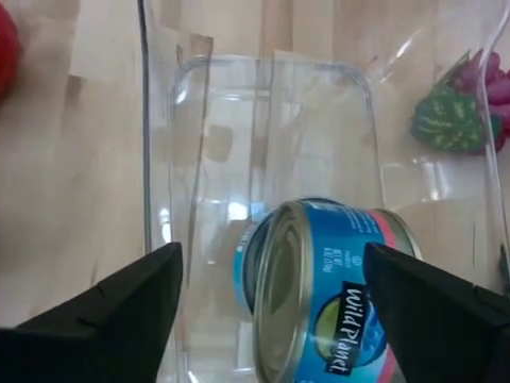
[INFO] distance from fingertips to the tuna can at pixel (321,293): 0.020 meters
